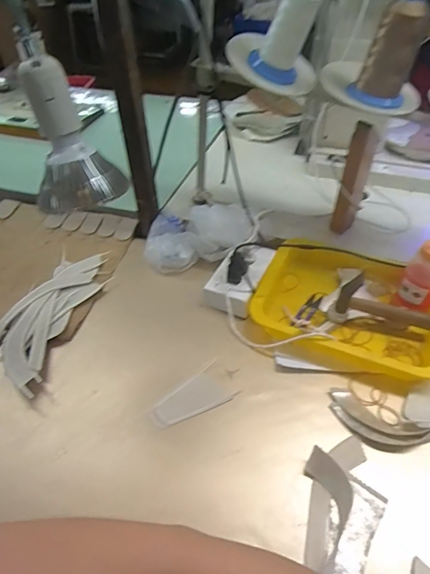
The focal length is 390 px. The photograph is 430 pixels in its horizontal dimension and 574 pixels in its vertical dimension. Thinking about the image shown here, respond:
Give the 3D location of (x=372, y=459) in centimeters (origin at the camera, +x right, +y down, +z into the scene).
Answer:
(17.6, 19.3, 43.8)

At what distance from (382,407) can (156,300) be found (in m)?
0.343

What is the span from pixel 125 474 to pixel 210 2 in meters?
0.588

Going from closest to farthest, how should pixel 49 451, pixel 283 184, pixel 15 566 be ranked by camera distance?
pixel 15 566
pixel 49 451
pixel 283 184

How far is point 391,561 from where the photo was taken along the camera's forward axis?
37.1 centimetres

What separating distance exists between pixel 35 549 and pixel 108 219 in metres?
0.583

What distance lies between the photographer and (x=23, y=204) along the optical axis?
2.485 ft

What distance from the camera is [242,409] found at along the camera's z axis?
48.3 centimetres

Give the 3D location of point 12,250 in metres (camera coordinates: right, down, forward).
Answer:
(-0.351, -0.064, 0.679)

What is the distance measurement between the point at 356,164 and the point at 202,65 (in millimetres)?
264

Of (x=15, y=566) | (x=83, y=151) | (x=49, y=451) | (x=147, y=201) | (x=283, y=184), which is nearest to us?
(x=15, y=566)

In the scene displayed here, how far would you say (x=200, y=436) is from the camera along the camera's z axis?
464mm

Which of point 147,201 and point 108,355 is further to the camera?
point 147,201

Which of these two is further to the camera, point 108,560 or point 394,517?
point 394,517

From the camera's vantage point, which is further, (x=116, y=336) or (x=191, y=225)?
(x=191, y=225)

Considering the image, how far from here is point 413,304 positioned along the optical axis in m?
0.561

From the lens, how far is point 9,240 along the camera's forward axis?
0.696 m

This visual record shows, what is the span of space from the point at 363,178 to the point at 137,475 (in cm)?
50.8

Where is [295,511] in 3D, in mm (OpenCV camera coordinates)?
(83, 232, 405)

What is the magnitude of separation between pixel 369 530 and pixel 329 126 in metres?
0.681

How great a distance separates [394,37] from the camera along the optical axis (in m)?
0.440

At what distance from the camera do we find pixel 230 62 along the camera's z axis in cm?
52.8

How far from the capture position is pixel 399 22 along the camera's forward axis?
430 millimetres
